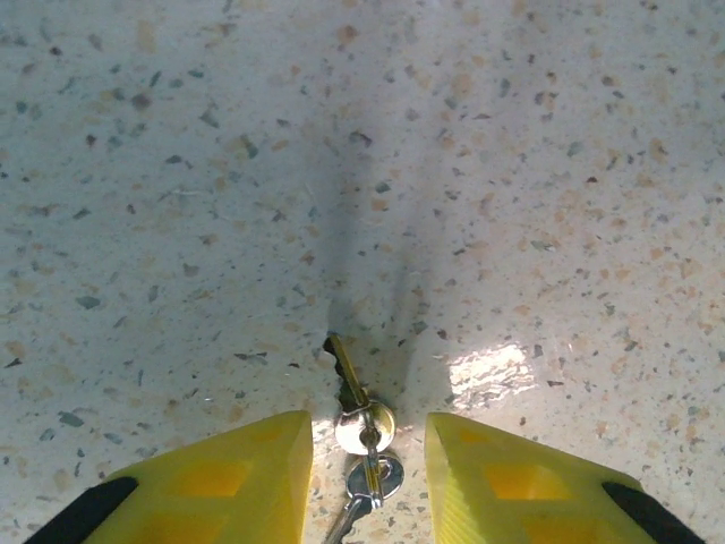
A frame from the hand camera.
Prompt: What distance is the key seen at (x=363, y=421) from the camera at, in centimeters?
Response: Depth: 10.1 centimeters.

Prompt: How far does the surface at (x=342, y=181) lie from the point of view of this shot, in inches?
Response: 3.5 inches.

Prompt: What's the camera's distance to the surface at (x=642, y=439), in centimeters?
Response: Depth: 11.3 centimeters.

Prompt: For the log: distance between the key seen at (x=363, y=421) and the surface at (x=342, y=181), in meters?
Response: Roughly 0.054 meters.

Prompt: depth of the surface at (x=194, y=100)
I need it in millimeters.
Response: I'd say 83 millimeters.

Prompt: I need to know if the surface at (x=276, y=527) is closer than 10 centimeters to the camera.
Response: Yes.

